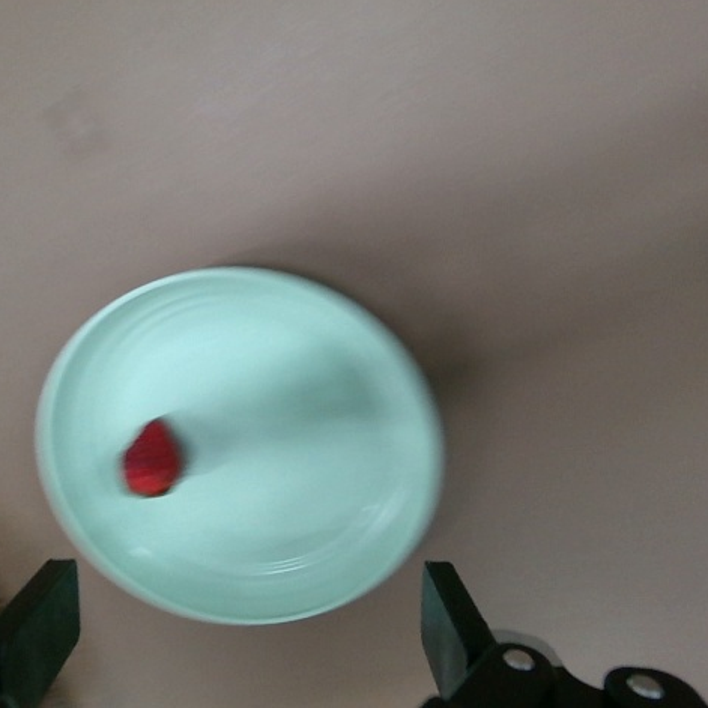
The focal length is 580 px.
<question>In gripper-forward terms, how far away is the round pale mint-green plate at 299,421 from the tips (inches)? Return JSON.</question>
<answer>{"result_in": 5.4}</answer>
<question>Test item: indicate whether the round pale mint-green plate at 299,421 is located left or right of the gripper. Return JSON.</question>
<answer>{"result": "right"}</answer>
